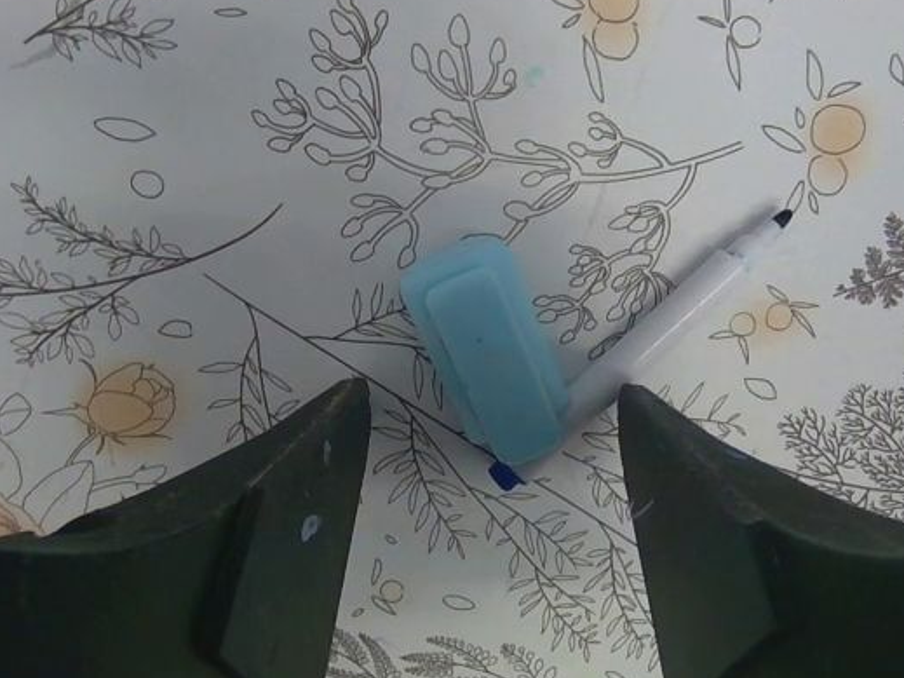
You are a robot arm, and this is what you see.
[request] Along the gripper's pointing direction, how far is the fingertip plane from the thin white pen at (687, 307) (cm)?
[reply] 1.9 centimeters
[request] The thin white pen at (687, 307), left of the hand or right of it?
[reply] right
